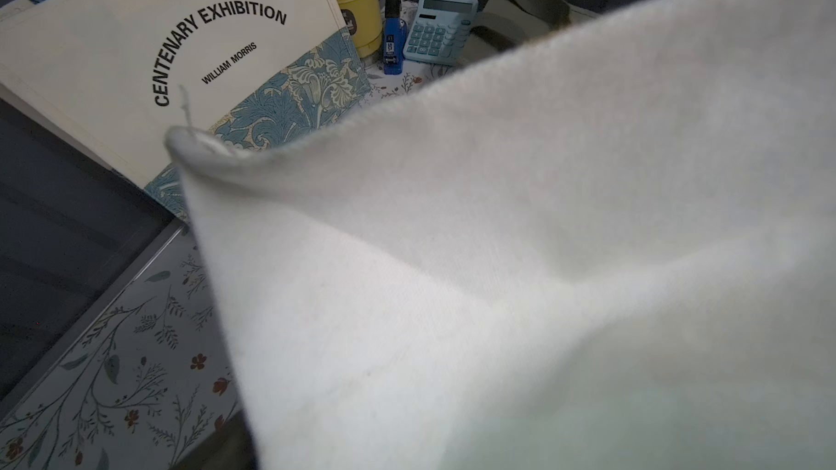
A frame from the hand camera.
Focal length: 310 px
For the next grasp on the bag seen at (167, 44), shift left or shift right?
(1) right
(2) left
2
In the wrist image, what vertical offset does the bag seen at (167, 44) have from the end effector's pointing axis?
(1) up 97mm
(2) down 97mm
1
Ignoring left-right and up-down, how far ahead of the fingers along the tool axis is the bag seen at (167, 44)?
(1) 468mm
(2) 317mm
2
